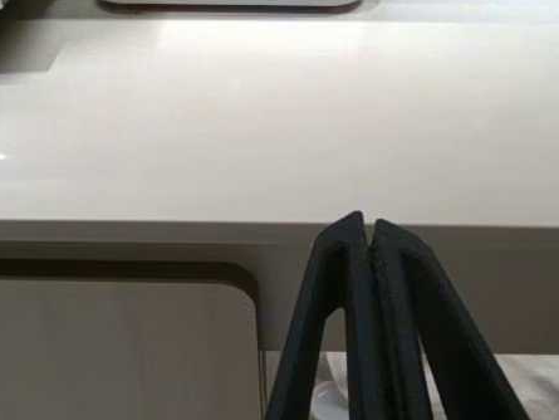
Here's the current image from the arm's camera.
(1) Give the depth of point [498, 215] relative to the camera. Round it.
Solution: 40 cm
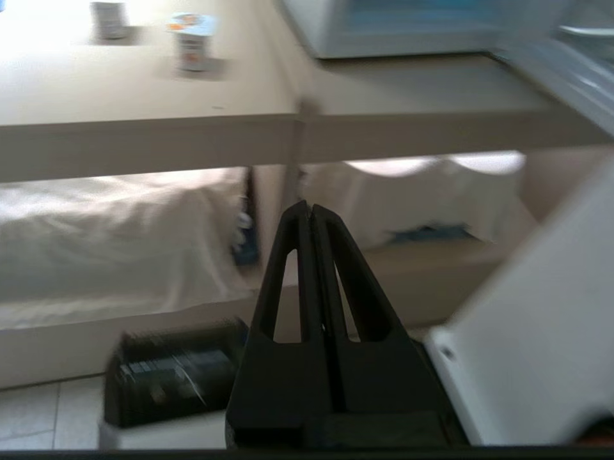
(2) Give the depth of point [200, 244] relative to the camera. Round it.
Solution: 88 cm
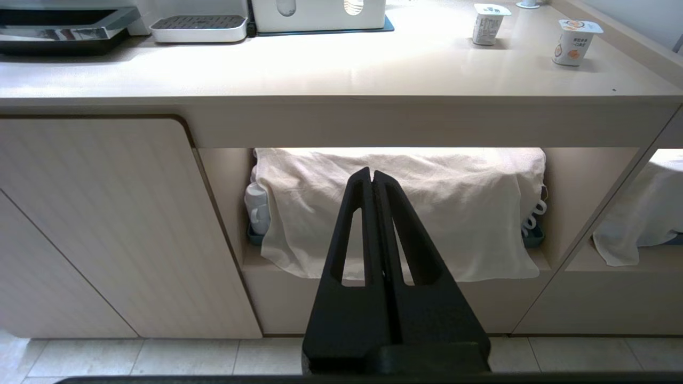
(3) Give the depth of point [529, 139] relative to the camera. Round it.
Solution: 60 cm
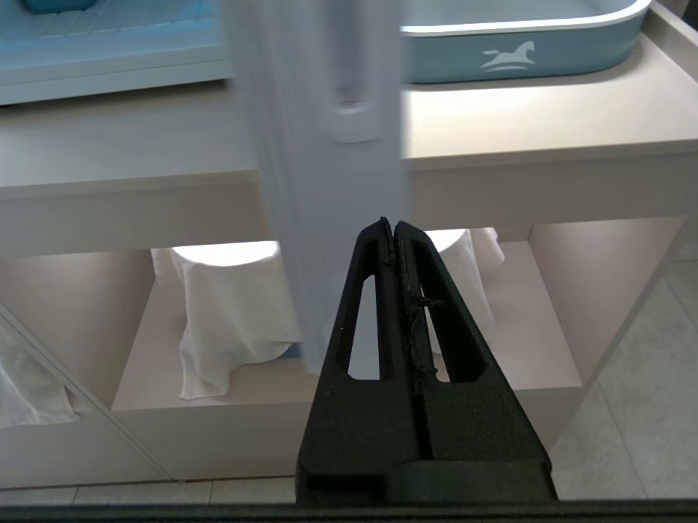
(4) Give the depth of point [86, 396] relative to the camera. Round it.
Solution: 79 cm
